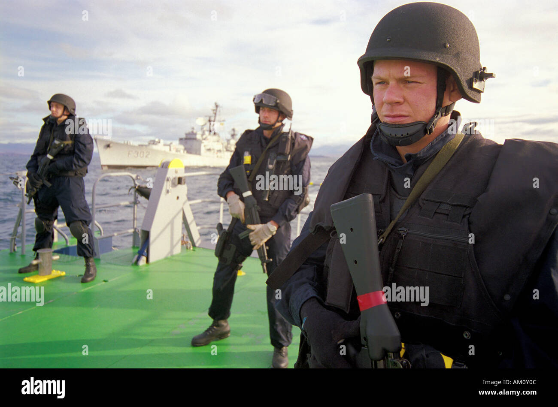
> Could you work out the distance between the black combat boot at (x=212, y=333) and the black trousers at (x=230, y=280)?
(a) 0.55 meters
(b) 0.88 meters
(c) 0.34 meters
c
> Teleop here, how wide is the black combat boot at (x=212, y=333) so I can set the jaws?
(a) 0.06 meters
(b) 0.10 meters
b
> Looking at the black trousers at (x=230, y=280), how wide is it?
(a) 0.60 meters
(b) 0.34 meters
b
